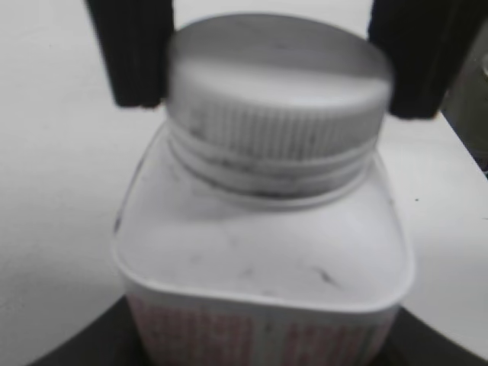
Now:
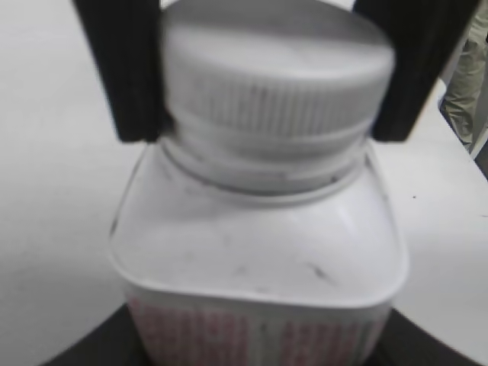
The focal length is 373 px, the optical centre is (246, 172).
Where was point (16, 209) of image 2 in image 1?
[18, 210]
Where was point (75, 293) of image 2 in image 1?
[78, 295]
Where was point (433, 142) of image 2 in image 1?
[436, 144]
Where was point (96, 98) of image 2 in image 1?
[98, 99]
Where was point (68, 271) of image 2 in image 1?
[70, 273]
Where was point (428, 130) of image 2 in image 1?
[430, 131]
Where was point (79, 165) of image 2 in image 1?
[81, 166]
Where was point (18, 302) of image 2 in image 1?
[20, 304]
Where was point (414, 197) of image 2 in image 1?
[417, 199]
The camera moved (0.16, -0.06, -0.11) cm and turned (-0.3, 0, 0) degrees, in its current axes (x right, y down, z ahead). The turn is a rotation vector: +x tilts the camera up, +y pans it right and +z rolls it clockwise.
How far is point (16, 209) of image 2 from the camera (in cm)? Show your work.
Same point in image 1: (18, 210)
Lens distortion: small
With the camera's turn undone = (18, 210) rotated by (0.3, 0, 0) degrees = (18, 208)
Shift in x = 18 - 16 = 2 px, too small to triangulate
Depth by eye ≈ 15.4 cm
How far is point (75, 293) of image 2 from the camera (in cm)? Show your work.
Same point in image 1: (78, 295)
Lens distortion: small
With the camera's turn undone = (78, 295) rotated by (0.3, 0, 0) degrees = (78, 293)
Shift in x = 78 - 75 = 3 px, too small to triangulate
Depth by eye ≈ 13.3 cm
